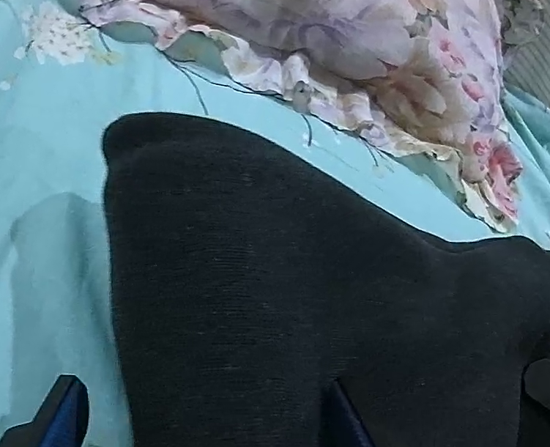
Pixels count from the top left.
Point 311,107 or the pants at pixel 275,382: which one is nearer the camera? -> pants at pixel 275,382
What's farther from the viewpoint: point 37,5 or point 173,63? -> point 173,63
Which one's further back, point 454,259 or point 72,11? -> point 72,11
